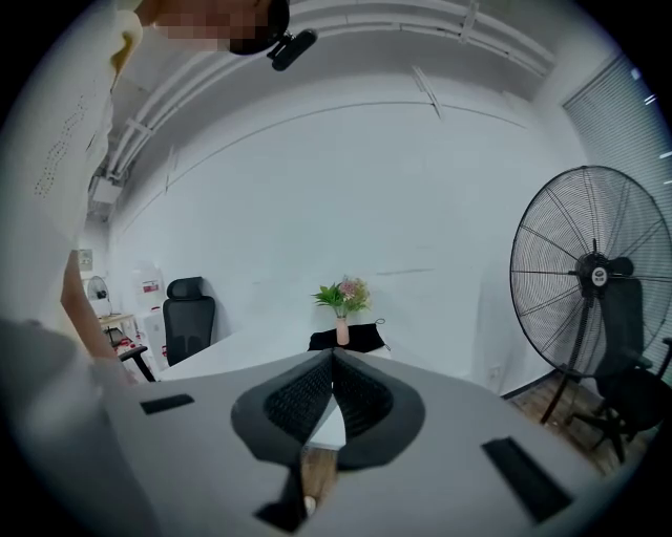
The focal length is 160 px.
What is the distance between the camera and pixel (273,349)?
Pixel (273,349) sits about 67.0 centimeters away.
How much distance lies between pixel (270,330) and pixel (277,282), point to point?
Approximately 30.6 centimeters.
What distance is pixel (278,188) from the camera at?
The camera is 83.0 centimeters from pixel (278,188).
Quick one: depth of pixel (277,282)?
Estimated at 85.8 centimeters.
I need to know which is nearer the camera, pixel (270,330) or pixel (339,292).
Pixel (339,292), it seems.
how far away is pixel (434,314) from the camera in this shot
Approximately 72.6 centimeters.
